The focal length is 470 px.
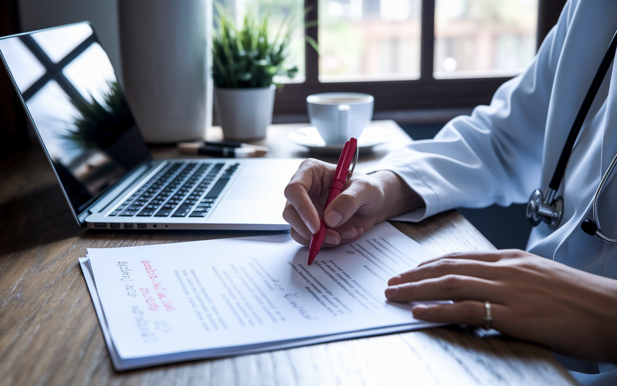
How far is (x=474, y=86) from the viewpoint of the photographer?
1661 mm

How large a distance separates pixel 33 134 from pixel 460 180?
42.9 inches

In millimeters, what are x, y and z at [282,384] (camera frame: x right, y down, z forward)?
(-19, 136, 336)

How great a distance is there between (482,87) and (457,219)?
1.15 meters

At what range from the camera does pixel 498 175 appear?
865 mm

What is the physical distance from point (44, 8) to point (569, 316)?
1372mm

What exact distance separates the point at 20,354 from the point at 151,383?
0.12 meters

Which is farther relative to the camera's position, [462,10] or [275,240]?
[462,10]

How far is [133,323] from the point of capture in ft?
1.32

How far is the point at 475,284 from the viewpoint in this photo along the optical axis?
16.6 inches

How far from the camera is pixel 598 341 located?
1.29 ft

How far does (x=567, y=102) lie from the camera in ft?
2.48

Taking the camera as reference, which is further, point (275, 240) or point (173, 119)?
point (173, 119)

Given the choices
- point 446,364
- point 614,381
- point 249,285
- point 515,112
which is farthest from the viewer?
point 515,112

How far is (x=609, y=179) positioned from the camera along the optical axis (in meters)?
0.63

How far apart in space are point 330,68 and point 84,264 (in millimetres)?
1272

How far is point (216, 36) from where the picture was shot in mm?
1116

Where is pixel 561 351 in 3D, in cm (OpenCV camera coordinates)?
(21, 13, 39)

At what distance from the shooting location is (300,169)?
623 mm

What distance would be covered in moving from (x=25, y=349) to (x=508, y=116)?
32.0 inches

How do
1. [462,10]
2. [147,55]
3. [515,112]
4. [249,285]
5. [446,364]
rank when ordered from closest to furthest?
[446,364] → [249,285] → [515,112] → [147,55] → [462,10]

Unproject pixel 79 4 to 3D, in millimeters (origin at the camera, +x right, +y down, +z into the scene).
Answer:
(-614, -505, 1269)

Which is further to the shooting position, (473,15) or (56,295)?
(473,15)
